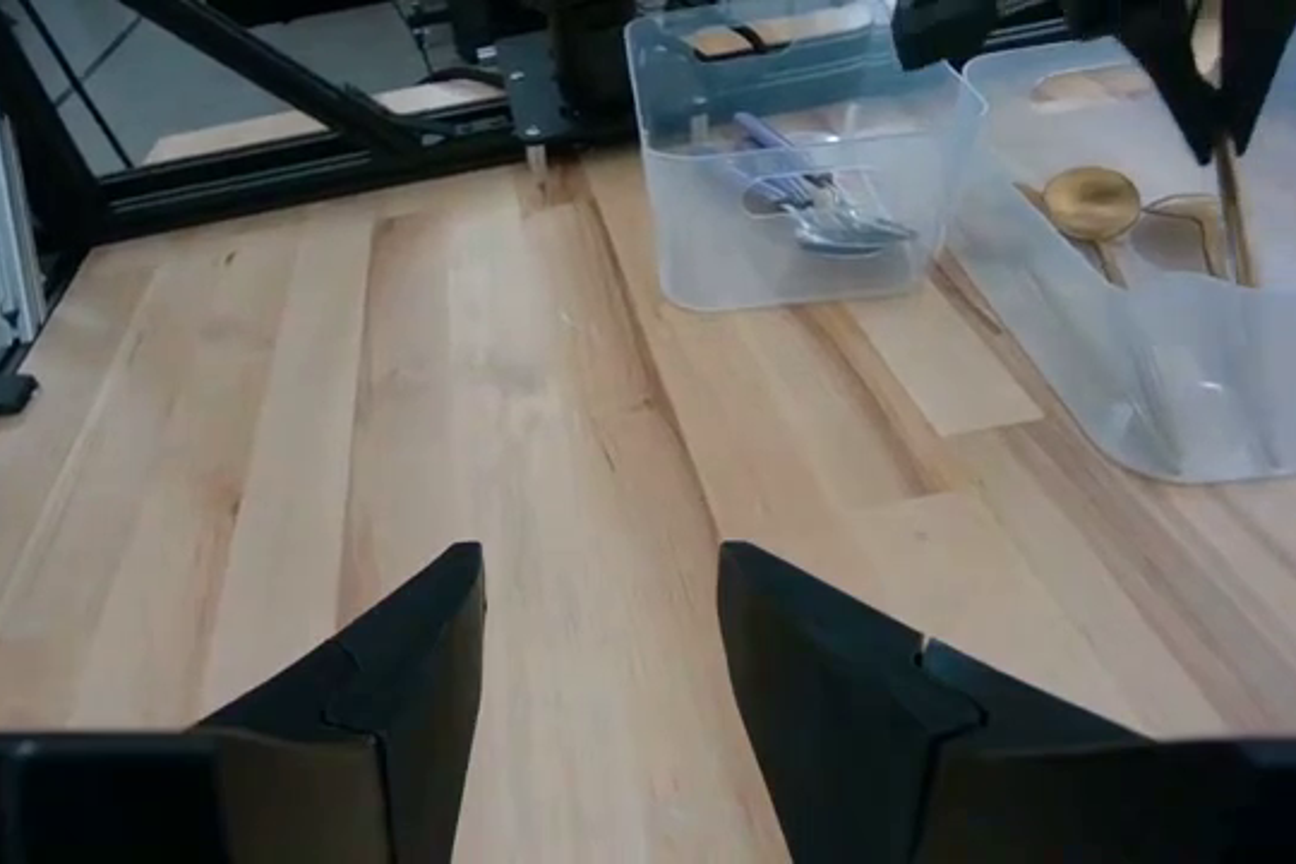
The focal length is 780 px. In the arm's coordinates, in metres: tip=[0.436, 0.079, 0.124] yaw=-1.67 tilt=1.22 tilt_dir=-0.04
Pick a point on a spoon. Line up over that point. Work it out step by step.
Spoon: at (1090, 195)
Going straight down, the gripper lands: below the picture
Gap right in the picture ≈ 0.243 m
Gap up in the picture ≈ 0.285 m
Picture right, in the arm's axes = (cos(yaw), sin(yaw)) = (cos(-1.67), sin(-1.67)) = (-0.099, -0.995)
Picture up, in the arm's axes = (-sin(yaw), cos(yaw)) = (0.995, -0.099)
Move = gap right × picture right + gap up × picture up = 0.243 × (-0.099, -0.995) + 0.285 × (0.995, -0.099) = (0.260, -0.270) m
New position = tip + move = (0.436, 0.079) + (0.260, -0.270) = (0.696, -0.191) m
Distance to move = √(0.260² + (-0.270)²) = 0.375 m
Lined up before moving (within 0.02 m)? 0.375 ≥ 0.02, so no
